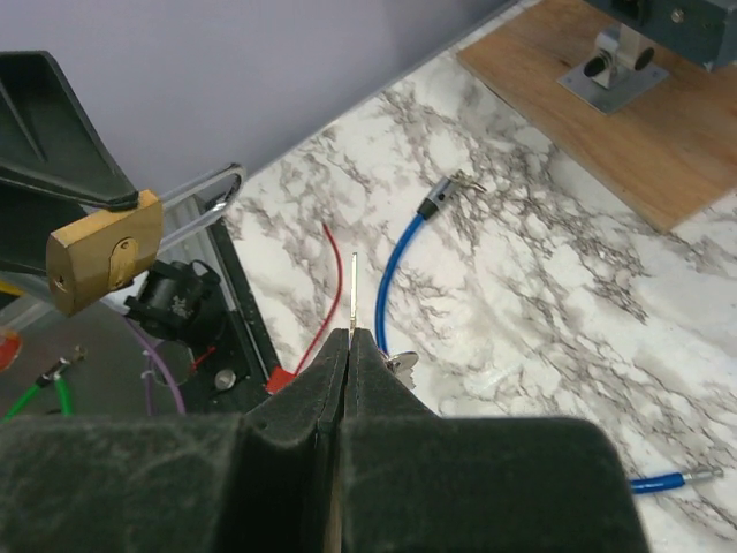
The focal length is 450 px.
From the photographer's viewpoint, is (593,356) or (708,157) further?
(708,157)

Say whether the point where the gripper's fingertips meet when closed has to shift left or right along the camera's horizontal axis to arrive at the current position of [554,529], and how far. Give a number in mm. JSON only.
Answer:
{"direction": "right", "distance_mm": 18}

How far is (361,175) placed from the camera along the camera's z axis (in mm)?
698

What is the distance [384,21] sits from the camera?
0.743 meters

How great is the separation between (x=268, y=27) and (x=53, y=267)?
61.3cm

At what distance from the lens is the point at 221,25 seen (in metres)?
0.640

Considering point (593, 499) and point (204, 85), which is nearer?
point (593, 499)

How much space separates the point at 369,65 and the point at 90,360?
0.671 metres

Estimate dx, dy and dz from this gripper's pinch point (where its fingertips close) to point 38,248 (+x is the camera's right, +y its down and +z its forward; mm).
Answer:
(-156, -35, 69)

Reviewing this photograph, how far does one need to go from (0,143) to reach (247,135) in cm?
64.1

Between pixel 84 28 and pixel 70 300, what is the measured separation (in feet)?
1.830

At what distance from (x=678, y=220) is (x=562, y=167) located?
0.499ft

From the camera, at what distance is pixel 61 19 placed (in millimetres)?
555

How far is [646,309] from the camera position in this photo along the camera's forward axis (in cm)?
47.1

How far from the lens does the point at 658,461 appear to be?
1.336 ft

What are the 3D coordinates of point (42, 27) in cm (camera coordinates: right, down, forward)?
(-40.6, -31.0, 55.2)

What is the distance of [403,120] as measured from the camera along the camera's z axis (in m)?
0.725

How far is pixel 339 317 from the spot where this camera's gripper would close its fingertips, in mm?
447

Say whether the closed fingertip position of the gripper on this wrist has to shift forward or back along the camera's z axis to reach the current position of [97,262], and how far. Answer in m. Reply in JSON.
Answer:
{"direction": "forward", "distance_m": 0.031}

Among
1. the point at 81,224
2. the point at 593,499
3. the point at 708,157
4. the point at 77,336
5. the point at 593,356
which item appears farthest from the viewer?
the point at 77,336

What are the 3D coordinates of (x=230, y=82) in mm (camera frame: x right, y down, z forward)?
(-220, -307, 703)

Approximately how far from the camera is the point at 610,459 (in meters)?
0.032

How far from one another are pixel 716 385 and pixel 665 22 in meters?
0.328

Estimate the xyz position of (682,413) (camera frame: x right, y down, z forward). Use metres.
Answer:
(0.291, 0.125, 0.418)

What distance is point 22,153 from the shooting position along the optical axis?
6.89 inches

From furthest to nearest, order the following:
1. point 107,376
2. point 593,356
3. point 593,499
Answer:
point 107,376
point 593,356
point 593,499

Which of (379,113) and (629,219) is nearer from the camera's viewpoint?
(629,219)
